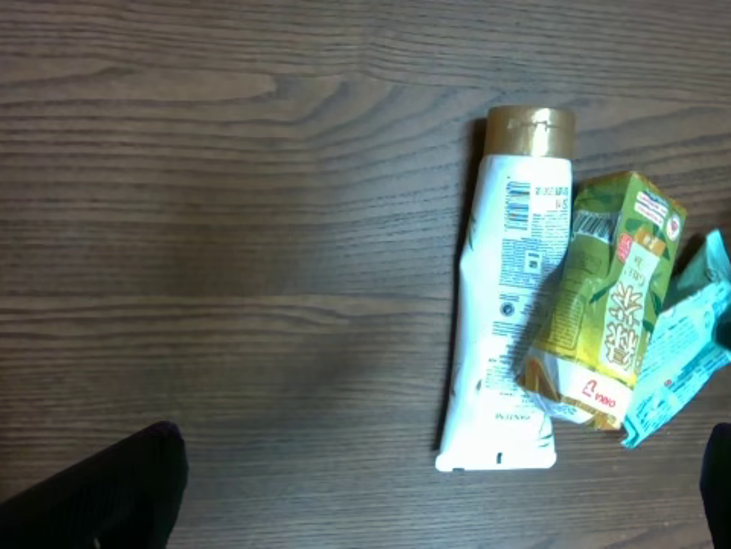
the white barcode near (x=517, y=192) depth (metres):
0.258
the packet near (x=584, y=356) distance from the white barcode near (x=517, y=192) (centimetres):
8.9
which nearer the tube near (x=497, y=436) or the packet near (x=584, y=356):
packet
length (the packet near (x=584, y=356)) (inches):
5.2
